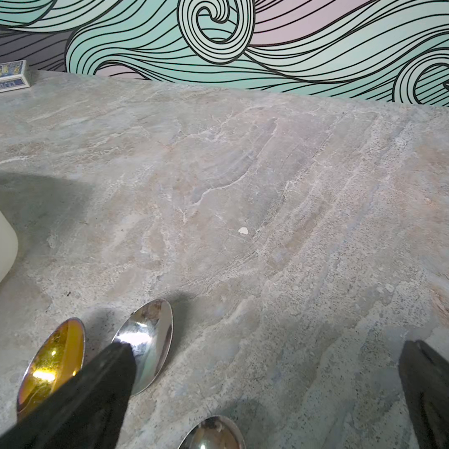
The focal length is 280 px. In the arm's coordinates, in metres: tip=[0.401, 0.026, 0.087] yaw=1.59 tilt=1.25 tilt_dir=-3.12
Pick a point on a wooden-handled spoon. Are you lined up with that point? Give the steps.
Wooden-handled spoon: pixel (214, 432)
Where the gripper would land if it went straight down: (259, 409)
Gap right in the image ≈ -0.023 m
Gap up in the image ≈ -0.011 m
Image right, in the arm's axes = (cos(yaw), sin(yaw)) = (cos(1.59), sin(1.59)) = (-0.019, 1.000)
Image up, in the arm's axes = (-sin(yaw), cos(yaw)) = (-1.000, -0.019)
Move = gap right × image right + gap up × image up = -0.023 × (-0.019, 1.000) + (-0.011) × (-1.000, -0.019) = (0.011, -0.023) m
Target = tip + move = (0.401, 0.026) + (0.011, -0.023) = (0.412, 0.003) m
Distance to move = √(0.011² + (-0.023)²) = 0.025 m
Lined up (within 0.02 m)? 0.025 ≥ 0.02, so no
